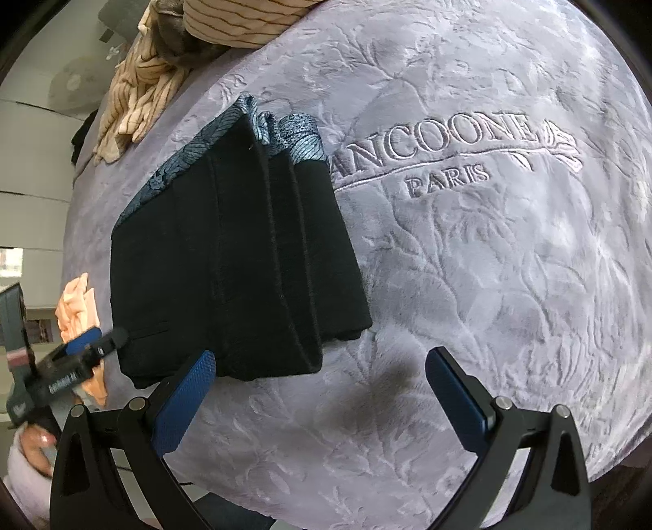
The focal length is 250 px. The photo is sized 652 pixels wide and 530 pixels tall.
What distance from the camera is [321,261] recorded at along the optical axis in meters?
0.138

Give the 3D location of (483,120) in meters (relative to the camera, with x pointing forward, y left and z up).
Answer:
(0.121, -0.114, 0.110)

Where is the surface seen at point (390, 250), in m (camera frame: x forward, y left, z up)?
(0.149, -0.043, 0.017)

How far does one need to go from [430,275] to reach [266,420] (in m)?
0.160

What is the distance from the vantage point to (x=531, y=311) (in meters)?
0.103

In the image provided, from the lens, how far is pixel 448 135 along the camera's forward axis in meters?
0.132

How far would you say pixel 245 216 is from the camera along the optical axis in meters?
0.137

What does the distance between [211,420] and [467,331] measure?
248 millimetres

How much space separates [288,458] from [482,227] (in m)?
0.224

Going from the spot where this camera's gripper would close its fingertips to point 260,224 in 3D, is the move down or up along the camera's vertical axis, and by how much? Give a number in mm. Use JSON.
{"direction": "up", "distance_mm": 66}

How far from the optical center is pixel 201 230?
154mm

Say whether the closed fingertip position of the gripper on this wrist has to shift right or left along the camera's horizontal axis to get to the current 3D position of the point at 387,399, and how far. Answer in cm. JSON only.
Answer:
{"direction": "right", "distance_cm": 3.8}

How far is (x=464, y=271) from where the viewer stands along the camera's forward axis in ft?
0.409

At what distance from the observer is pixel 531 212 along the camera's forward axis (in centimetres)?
11.0

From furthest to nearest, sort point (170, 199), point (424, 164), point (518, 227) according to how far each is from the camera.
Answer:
point (170, 199)
point (424, 164)
point (518, 227)

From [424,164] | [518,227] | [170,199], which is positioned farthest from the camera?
[170,199]

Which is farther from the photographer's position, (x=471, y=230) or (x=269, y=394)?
(x=269, y=394)

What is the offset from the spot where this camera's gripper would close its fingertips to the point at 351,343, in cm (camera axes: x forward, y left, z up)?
(1.8, -1.7, -0.4)

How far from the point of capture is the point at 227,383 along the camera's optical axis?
194 mm

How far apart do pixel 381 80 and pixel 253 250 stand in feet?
0.554

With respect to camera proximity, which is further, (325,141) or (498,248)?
(325,141)

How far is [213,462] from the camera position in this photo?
219 millimetres

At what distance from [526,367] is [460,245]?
82 millimetres

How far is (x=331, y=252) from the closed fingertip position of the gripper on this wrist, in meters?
0.052

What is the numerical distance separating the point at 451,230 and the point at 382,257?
1.81 inches

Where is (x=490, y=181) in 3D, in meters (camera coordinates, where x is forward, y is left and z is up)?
(0.121, -0.106, 0.060)
